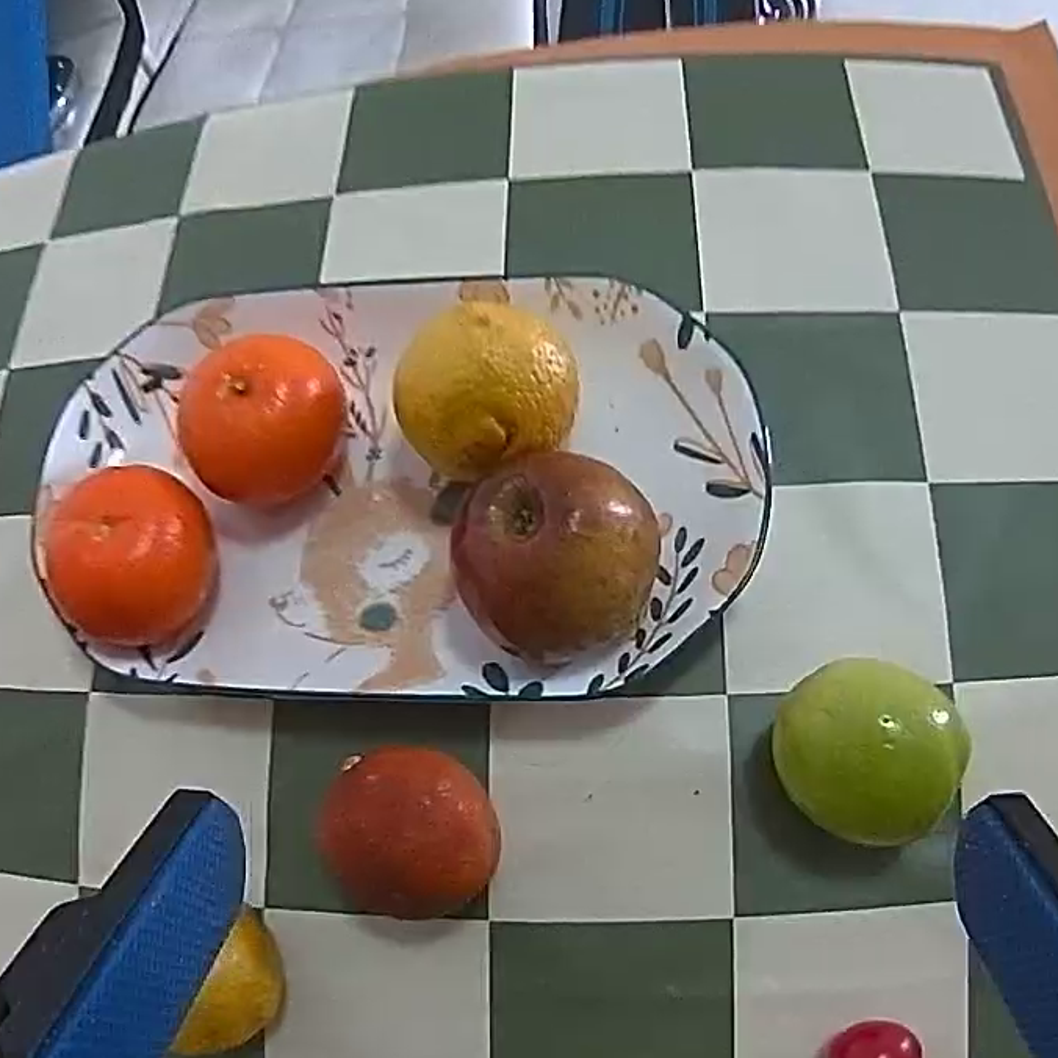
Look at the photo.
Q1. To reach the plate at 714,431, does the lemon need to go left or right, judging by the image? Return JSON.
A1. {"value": "right"}

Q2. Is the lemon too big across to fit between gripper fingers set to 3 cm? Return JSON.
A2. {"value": true}

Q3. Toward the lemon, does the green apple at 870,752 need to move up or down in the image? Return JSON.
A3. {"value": "up"}

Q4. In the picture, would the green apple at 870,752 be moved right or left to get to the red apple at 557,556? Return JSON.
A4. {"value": "left"}

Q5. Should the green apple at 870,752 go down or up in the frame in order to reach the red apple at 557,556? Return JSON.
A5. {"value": "up"}

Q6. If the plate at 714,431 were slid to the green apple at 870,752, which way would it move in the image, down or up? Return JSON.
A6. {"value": "down"}

